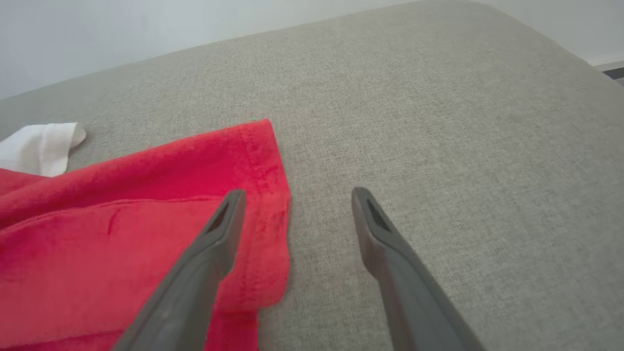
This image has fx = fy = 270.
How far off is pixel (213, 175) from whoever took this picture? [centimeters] 15.9 centimeters
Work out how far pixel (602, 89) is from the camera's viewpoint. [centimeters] 19.6 centimeters
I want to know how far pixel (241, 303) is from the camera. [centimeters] 11.7 centimeters
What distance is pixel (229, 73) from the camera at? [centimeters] 25.2 centimeters
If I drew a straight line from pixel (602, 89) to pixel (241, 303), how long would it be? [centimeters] 29.2 centimeters
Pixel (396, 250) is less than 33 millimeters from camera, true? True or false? false
